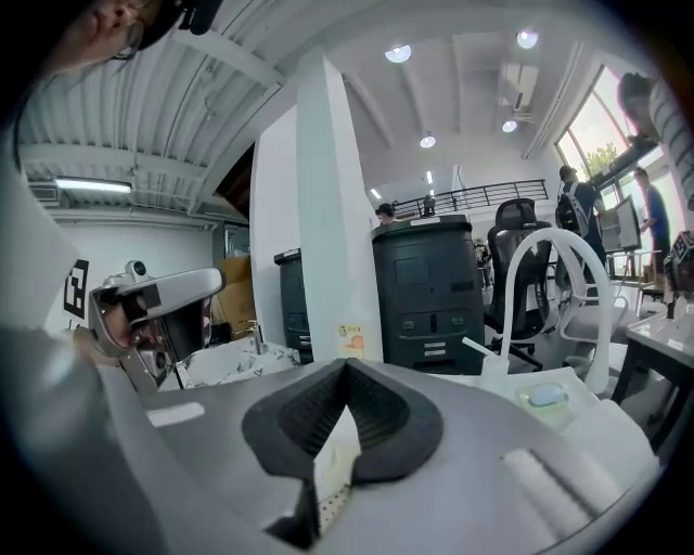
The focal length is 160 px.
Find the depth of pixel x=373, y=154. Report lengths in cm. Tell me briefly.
Pixel x=373, y=154 lies at roughly 536.3 cm from the camera.
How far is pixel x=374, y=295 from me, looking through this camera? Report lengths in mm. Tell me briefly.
Seen from the camera, pixel x=374, y=295 lies at a depth of 719 mm.
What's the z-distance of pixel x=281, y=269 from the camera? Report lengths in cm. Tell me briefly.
From the lens, pixel x=281, y=269 is about 121.7 cm away.
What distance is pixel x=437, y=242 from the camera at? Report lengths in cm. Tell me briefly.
Measured from the camera, pixel x=437, y=242 is 69.0 cm away.
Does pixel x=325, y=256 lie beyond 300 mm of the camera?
Yes
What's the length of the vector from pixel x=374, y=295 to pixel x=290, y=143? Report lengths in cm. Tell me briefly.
The estimated distance from pixel x=290, y=143 to pixel x=374, y=295 is 206.5 cm.
